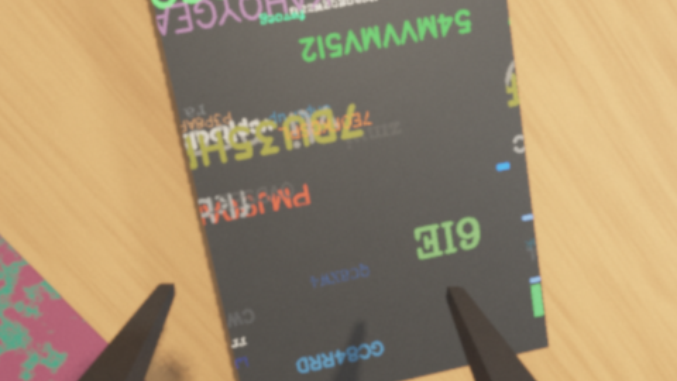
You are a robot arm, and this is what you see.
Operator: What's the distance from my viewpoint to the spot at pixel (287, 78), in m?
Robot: It's 0.193 m away.
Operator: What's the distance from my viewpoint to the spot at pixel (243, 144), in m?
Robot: It's 0.194 m away.
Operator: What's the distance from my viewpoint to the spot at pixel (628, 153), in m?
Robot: It's 0.234 m away.
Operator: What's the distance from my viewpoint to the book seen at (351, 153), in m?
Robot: It's 0.201 m away.
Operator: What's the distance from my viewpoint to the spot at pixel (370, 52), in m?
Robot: It's 0.197 m away.
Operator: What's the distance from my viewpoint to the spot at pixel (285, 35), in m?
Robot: It's 0.191 m away.
